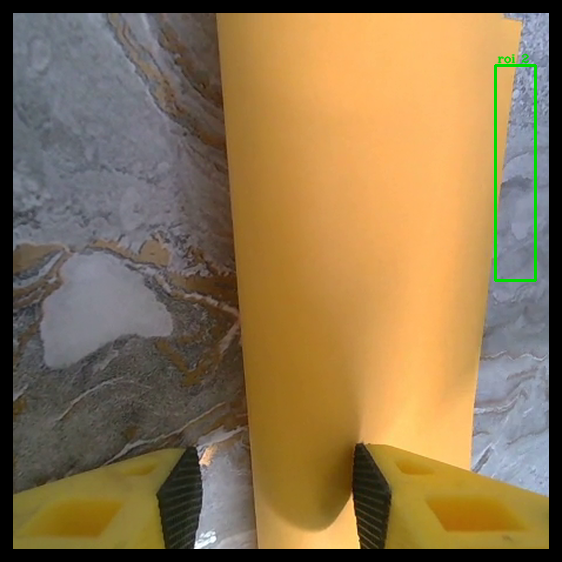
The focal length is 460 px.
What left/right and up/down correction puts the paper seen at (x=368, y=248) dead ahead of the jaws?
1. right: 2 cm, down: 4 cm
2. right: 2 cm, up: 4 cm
2
